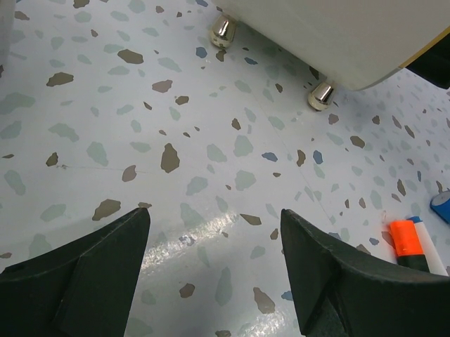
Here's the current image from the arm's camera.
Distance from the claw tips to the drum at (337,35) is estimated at 16.3 cm.
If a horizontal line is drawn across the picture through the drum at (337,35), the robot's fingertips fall below it.
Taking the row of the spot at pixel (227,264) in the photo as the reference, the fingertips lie above it.
